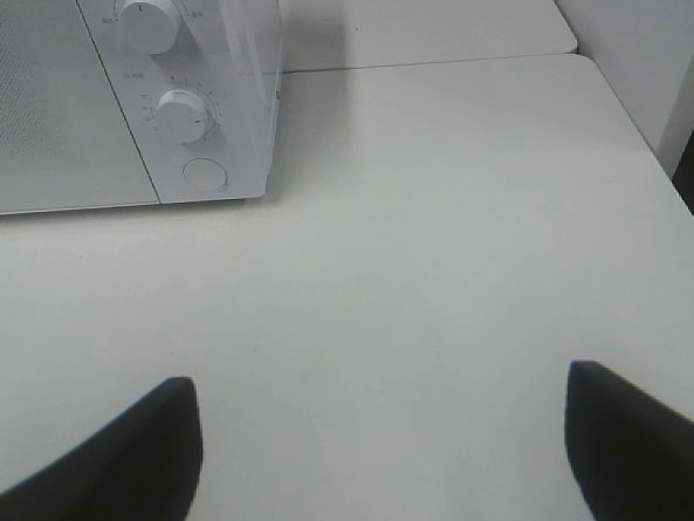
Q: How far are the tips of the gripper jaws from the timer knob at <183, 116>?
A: roughly 38.2 centimetres
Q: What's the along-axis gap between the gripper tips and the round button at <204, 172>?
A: 39.7 centimetres in the pointing direction.
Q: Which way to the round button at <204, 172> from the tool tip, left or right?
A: Left, I think.
